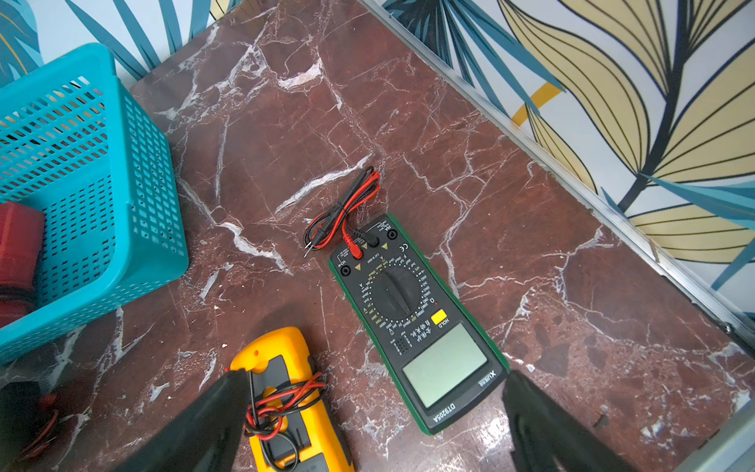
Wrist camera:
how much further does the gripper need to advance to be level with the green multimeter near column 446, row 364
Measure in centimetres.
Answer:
Approx. 9.1 cm
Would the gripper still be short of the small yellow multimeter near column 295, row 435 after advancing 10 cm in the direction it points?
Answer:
No
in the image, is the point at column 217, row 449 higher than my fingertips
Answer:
No
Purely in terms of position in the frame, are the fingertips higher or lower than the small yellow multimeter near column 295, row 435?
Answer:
Higher
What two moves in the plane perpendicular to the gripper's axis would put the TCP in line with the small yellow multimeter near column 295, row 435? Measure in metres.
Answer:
0.063 m left and 0.148 m down
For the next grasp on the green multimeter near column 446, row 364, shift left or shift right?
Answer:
Right
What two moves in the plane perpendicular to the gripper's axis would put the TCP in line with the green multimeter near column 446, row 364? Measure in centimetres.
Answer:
6.2 cm right and 10.4 cm down
